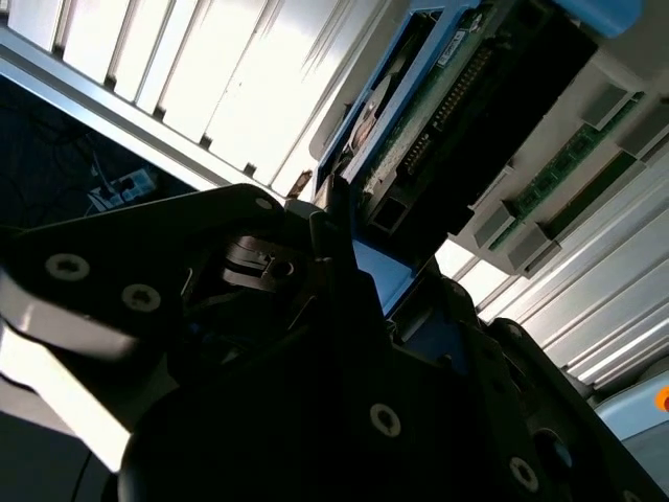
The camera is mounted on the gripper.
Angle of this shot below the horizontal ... 58 deg
